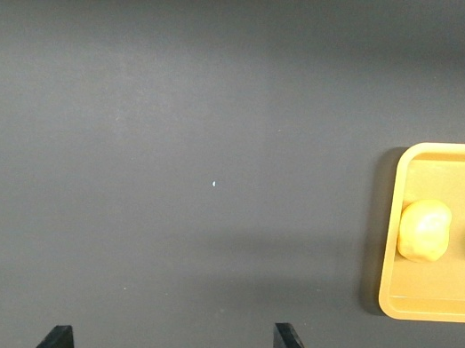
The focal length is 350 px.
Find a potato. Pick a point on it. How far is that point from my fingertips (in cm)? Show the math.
Where the fingertips would meet: at (174, 346), depth ≈ 16.4 cm
Potato: at (424, 231), depth ≈ 47.3 cm
Ahead = object depth − fingertip depth = 47.3 − 16.4 = 30.9 cm
Right of the fingertips ≈ 32.6 cm
Down from the fingertips ≈ -4.2 cm
Total distance = √(ahead² + right² + down²) = √(30.9² + 32.6² + (-4.2)²) = 45.1 cm
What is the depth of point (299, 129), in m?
0.503
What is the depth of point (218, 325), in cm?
56.3
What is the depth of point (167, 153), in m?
0.516
